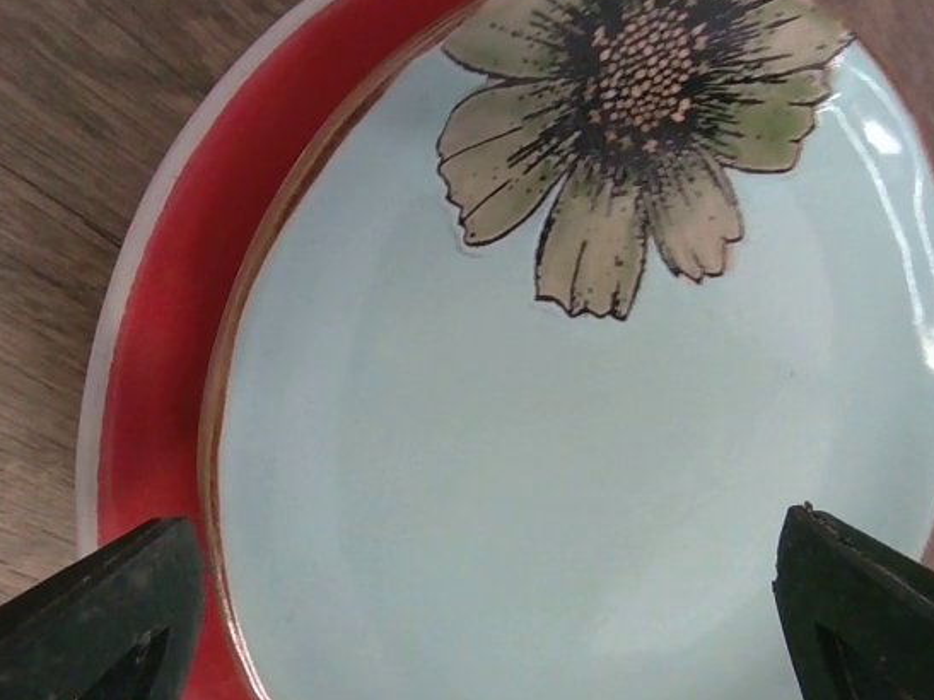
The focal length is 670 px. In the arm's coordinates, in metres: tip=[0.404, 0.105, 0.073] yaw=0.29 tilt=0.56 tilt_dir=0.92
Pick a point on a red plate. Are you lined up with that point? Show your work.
Red plate: pixel (222, 173)
Where the gripper would land: (395, 469)
Offset right in the image ≈ -0.030 m
Offset up in the image ≈ 0.055 m
Image right, in the arm's axes = (cos(yaw), sin(yaw)) = (cos(0.29), sin(0.29)) = (0.958, 0.286)
Image up, in the arm's axes = (-sin(yaw), cos(yaw)) = (-0.286, 0.958)
Move = offset right * image right + offset up * image up = -0.030 * (0.958, 0.286) + 0.055 * (-0.286, 0.958) = (-0.044, 0.044) m
Goal = tip + move = (0.404, 0.105) + (-0.044, 0.044) = (0.360, 0.149) m
Distance to move = sqrt((-0.044)^2 + 0.044^2) = 0.062 m
Lined up (within 0.02 m)? 0.062 >= 0.02, so no
